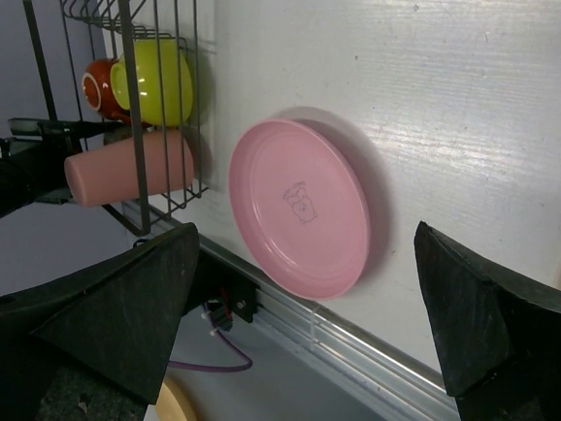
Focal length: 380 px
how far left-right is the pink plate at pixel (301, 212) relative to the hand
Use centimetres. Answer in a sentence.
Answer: The horizontal offset in the image from the tool tip to the pink plate at pixel (301, 212) is 1.5 centimetres to the left.
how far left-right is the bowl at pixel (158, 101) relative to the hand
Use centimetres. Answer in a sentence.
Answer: The horizontal offset in the image from the tool tip to the bowl at pixel (158, 101) is 18.0 centimetres to the left.
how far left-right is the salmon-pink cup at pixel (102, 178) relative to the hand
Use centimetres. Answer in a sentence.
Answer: The horizontal offset in the image from the tool tip to the salmon-pink cup at pixel (102, 178) is 24.1 centimetres to the left.
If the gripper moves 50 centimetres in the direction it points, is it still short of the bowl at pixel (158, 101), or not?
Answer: no
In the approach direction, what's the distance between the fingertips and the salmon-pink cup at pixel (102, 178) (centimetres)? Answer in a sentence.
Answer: The axial distance from the jaws to the salmon-pink cup at pixel (102, 178) is 19.8 centimetres.
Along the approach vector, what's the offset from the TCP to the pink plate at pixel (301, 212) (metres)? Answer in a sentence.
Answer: Projected onto the approach axis, the distance from the fingertips to the pink plate at pixel (301, 212) comes to 0.168 metres.
